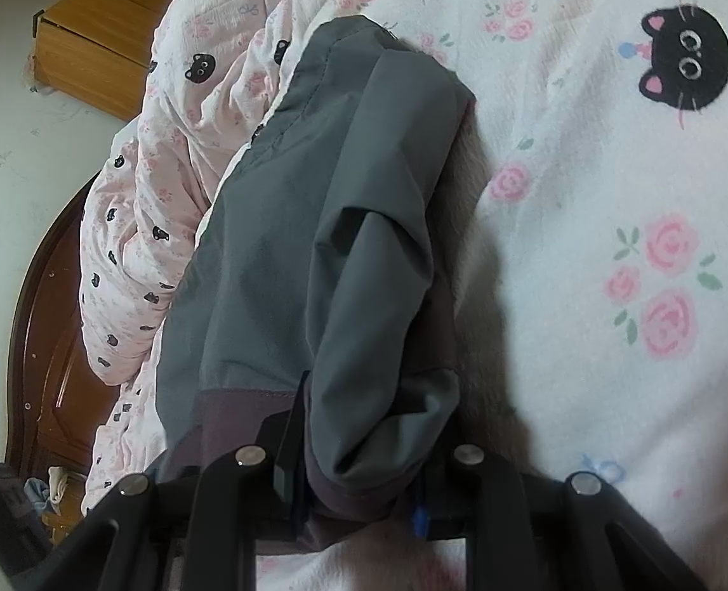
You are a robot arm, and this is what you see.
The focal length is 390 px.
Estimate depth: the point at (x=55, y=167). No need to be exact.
Somewhere near 132 centimeters.
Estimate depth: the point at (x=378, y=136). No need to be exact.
Somewhere near 10 centimeters.
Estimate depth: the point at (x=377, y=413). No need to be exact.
Somewhere near 8 centimeters.
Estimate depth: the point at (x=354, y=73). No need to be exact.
Somewhere near 14 centimeters.
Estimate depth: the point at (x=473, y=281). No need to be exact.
Somewhere near 10 centimeters.
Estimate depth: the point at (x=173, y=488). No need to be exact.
Somewhere near 7 centimeters.
